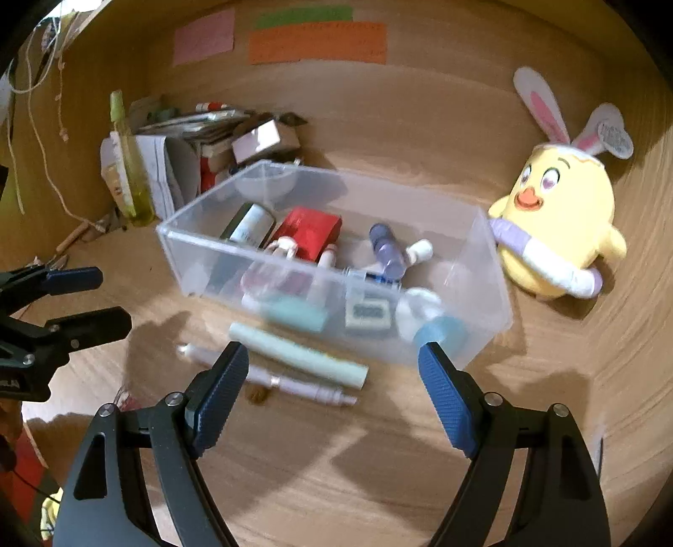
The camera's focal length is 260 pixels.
Operator: How wide must the gripper open to fit around the purple bottle at [389, 253]? Tell me briefly.
Robot: The purple bottle at [389, 253]: about 2.6 cm.
Operator: Tell me: the purple bottle at [389, 253] or the tall yellow-green bottle at [141, 213], which is nearer the camera? Tell me briefly.
Robot: The purple bottle is closer to the camera.
